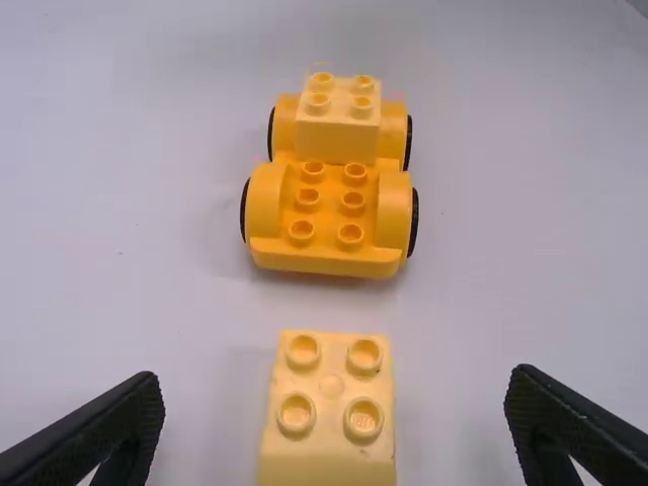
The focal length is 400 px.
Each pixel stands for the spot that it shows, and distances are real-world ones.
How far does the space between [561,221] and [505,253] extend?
3.5 centimetres

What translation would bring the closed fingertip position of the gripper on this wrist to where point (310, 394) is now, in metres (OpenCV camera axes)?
(-0.006, 0.003, 0.005)

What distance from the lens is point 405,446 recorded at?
0.112 metres

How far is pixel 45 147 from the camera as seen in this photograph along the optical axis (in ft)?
0.635

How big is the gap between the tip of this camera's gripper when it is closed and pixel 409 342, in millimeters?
46

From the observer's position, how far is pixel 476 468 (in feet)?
0.357

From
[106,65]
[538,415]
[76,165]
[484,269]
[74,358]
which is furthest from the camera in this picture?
[106,65]

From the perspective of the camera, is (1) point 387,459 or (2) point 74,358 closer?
(1) point 387,459

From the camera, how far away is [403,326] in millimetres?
136

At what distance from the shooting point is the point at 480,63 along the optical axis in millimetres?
264

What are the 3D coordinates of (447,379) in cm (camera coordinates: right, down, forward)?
(3.6, 4.2, 12.5)

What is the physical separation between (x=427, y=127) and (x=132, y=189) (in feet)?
0.497

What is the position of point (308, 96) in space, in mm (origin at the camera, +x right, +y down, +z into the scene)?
(-9, -58, 152)

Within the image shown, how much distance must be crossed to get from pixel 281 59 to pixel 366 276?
7.41 inches

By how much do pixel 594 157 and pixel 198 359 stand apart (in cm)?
20.9

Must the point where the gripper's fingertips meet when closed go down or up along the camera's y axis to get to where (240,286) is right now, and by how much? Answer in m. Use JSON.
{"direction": "up", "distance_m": 0.020}

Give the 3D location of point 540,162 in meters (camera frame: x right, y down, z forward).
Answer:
(0.104, -0.042, 0.197)

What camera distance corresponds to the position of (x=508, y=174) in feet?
0.624

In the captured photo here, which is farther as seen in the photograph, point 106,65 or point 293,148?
point 106,65

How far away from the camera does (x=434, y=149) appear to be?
7.92 inches

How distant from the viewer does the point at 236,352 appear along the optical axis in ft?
0.422

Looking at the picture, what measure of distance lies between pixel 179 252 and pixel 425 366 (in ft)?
0.330

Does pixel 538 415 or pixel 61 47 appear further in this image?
pixel 61 47

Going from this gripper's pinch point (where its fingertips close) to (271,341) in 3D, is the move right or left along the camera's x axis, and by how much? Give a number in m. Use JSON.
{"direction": "left", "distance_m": 0.021}

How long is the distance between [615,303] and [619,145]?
0.358 feet

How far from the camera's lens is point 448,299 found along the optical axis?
0.473ft

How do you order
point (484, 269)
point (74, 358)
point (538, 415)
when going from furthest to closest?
point (484, 269)
point (74, 358)
point (538, 415)
